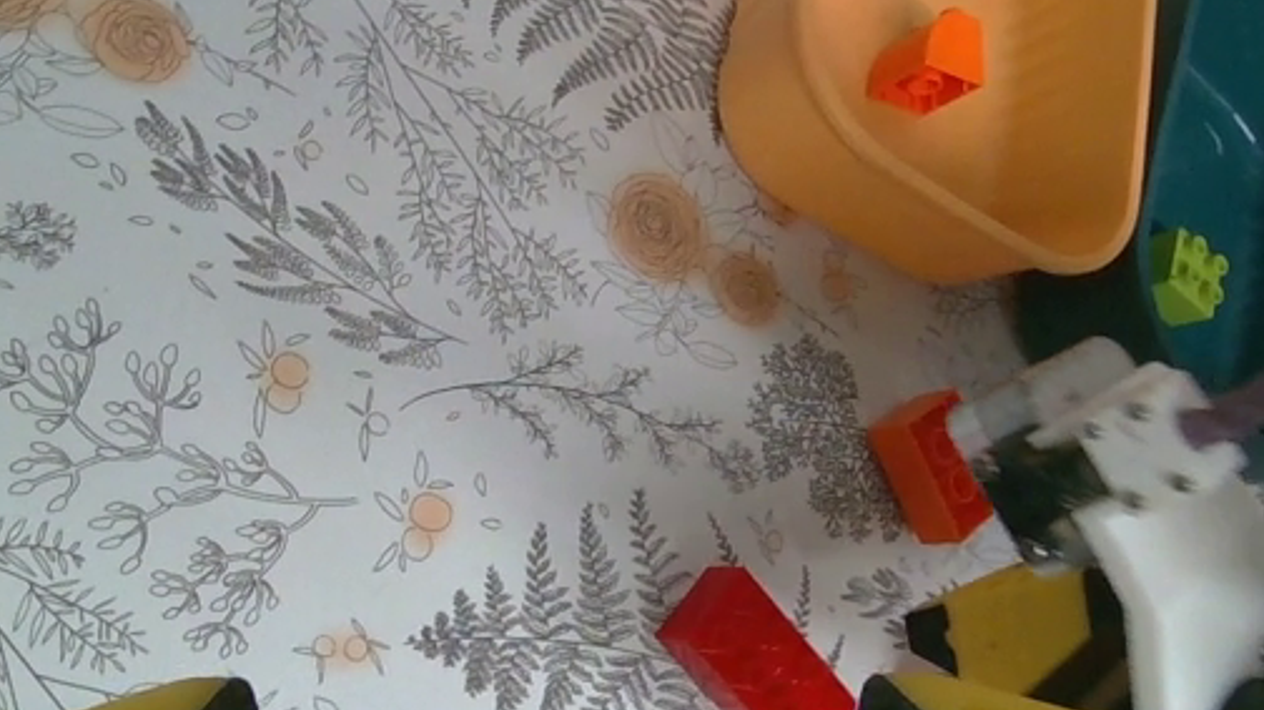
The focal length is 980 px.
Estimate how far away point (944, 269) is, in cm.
36.4
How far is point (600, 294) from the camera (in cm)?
32.8
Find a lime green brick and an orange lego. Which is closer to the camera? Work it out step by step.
Lime green brick: pixel (1187, 272), depth ≈ 43.2 cm
Orange lego: pixel (924, 71), depth ≈ 37.3 cm
Compare the depths: 37.3 < 43.2
Answer: orange lego
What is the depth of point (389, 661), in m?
0.275
